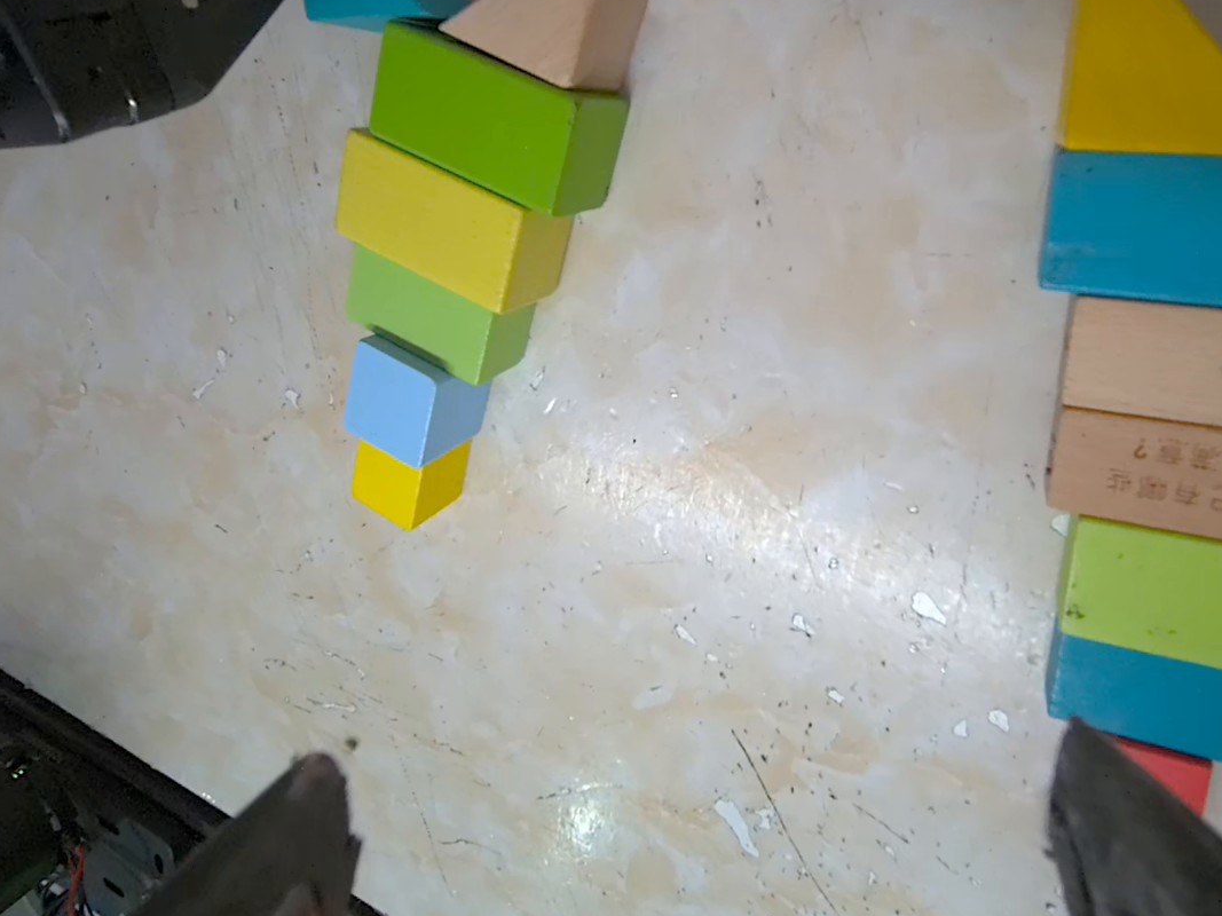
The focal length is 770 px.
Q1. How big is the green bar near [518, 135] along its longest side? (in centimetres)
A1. About 6.7 cm.

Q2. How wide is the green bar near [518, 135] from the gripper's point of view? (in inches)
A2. Maybe 1.2 in.

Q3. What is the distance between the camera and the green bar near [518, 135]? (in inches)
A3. Maybe 7.8 in.

